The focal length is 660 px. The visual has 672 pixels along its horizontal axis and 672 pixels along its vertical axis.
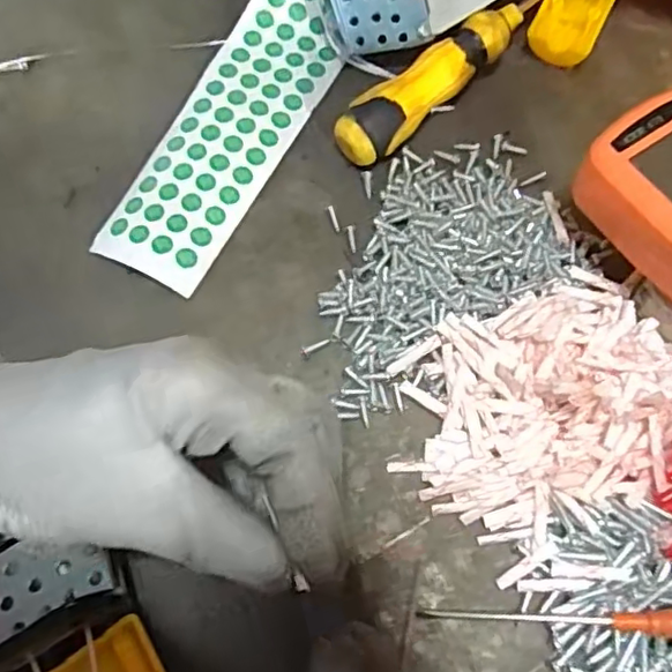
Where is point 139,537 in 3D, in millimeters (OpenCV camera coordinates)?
(-58, 60, 200)

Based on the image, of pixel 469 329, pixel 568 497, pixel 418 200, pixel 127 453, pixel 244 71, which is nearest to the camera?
pixel 127 453

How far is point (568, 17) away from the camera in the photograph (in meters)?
0.354

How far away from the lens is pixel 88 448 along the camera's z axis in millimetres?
195

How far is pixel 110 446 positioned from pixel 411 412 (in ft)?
0.441

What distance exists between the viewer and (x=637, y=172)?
252 millimetres

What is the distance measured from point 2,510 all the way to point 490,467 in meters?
0.175

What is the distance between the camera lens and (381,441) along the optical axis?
286 mm

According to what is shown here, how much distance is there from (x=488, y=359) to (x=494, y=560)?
0.083 m

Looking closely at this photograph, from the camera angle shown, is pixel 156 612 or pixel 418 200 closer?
pixel 156 612

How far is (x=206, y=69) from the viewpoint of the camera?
35.5 centimetres

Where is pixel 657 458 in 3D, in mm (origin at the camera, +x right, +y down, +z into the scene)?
(130, 49, 263)

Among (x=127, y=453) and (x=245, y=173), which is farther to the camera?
(x=245, y=173)

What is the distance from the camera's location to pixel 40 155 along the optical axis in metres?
0.345

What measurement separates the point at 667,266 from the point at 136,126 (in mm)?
263

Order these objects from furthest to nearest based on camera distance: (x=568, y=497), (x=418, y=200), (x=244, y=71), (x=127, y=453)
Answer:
(x=244, y=71) → (x=418, y=200) → (x=568, y=497) → (x=127, y=453)

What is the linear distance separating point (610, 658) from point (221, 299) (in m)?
0.219

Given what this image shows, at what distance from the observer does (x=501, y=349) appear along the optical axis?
0.285m

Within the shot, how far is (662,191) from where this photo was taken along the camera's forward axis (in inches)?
9.77

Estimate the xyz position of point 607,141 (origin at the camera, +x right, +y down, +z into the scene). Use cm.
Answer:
(10.9, -7.8, 25.8)

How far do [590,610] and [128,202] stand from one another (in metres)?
0.273

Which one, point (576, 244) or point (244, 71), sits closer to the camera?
point (576, 244)

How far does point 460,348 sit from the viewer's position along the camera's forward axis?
0.288m
